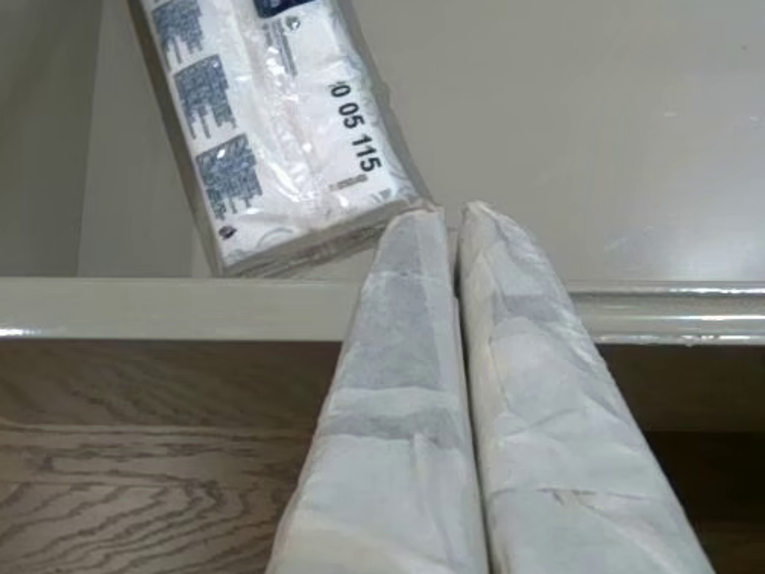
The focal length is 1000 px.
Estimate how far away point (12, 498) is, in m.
0.885
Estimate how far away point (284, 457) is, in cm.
88.8
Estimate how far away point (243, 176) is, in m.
0.491
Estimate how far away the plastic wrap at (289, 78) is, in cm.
51.5
